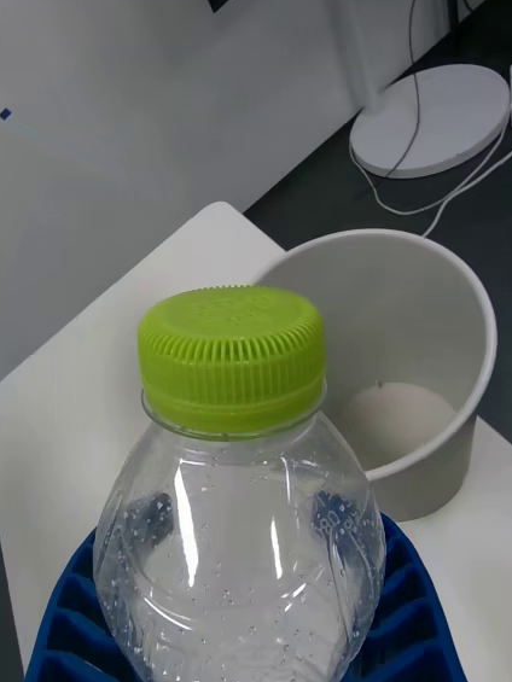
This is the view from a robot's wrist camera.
If I'm looking through this camera, how far away is the gray bin at (432, 331)? Tell me briefly.
Close to 0.43 meters.
If I'm looking through this camera, how far away is the spot at (170, 211)? Tell me briefly.
1.79 meters from the camera.
Who's farther from the camera here, the spot at (11, 12) or the spot at (161, 192)? Tell me briefly.
The spot at (161, 192) is the farther one.
How much distance separates the camera from the spot at (117, 117)? Tell me briefly.
Estimated at 1.50 meters.
Give me the range from the camera to the spot at (9, 350). Tell me briefly.
Roughly 1.72 meters from the viewpoint.
